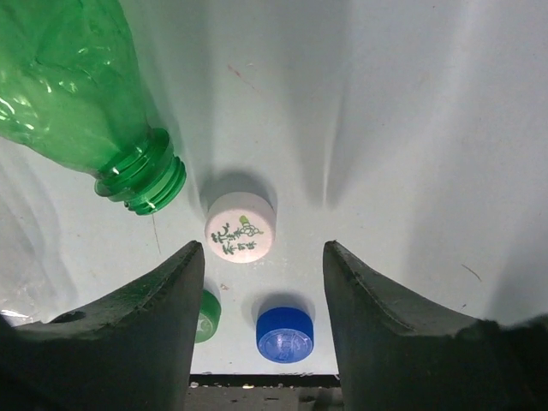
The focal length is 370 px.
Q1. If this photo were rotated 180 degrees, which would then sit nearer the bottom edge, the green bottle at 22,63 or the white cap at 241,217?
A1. The green bottle.

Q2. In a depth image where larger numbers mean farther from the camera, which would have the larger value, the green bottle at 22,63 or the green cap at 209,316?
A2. The green cap.

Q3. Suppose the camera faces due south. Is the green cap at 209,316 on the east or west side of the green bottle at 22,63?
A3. West.

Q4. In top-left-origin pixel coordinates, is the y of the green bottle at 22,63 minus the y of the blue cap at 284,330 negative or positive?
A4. Negative.

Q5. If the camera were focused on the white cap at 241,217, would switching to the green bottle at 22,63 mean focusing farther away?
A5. No.

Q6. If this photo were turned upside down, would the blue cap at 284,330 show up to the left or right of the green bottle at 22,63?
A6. Left.

